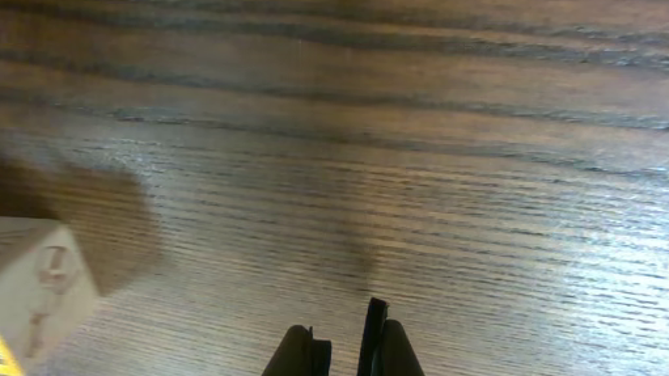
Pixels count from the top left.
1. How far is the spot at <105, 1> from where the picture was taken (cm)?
9cm.
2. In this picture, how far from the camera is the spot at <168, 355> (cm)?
Roughly 14cm from the viewpoint.
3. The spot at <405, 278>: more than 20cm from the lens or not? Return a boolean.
false
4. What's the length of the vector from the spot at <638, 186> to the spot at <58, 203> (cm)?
~14cm
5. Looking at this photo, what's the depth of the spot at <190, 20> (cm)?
It's 9cm away.
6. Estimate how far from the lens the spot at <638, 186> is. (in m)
0.08m, roughly.
